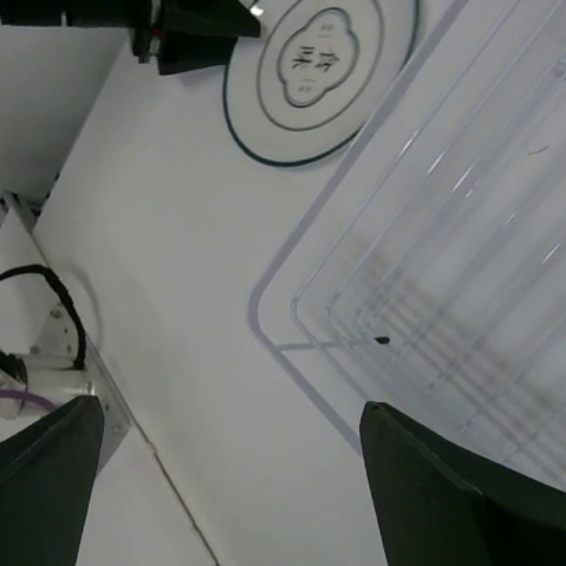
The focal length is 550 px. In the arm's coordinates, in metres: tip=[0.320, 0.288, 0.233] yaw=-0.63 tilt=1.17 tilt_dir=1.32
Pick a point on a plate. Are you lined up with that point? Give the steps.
Plate: at (303, 88)
Where the gripper would land if lowered vertically: (491, 420)
Gap right in the image ~ -0.121 m
Gap up in the image ~ 0.271 m
Image right, in the arm's axes = (cos(yaw), sin(yaw)) = (cos(-0.63), sin(-0.63)) = (0.808, -0.589)
Image up, in the arm's axes = (-sin(yaw), cos(yaw)) = (0.589, 0.808)
Move = gap right * image right + gap up * image up = -0.121 * (0.808, -0.589) + 0.271 * (0.589, 0.808) = (0.062, 0.290) m
Goal = tip + move = (0.320, 0.288) + (0.062, 0.290) = (0.382, 0.578) m
Distance to move = sqrt(0.062**2 + 0.290**2) = 0.297 m
Lined up (within 0.02 m)? 0.297 >= 0.02, so no
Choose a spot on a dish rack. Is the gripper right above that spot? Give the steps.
Dish rack: at (472, 278)
Where the gripper would land if lowered vertically: (491, 420)
Gap right in the image ~ -0.004 m
Gap up in the image ~ 0.090 m
Image right, in the arm's axes = (cos(yaw), sin(yaw)) = (cos(-0.63), sin(-0.63)) = (0.808, -0.589)
Image up, in the arm's axes = (-sin(yaw), cos(yaw)) = (0.589, 0.808)
Move = gap right * image right + gap up * image up = -0.004 * (0.808, -0.589) + 0.090 * (0.589, 0.808) = (0.050, 0.075) m
Goal = tip + move = (0.320, 0.288) + (0.050, 0.075) = (0.370, 0.363) m
Distance to move = sqrt(0.050**2 + 0.075**2) = 0.090 m
Lined up (within 0.02 m)? 0.090 >= 0.02, so no
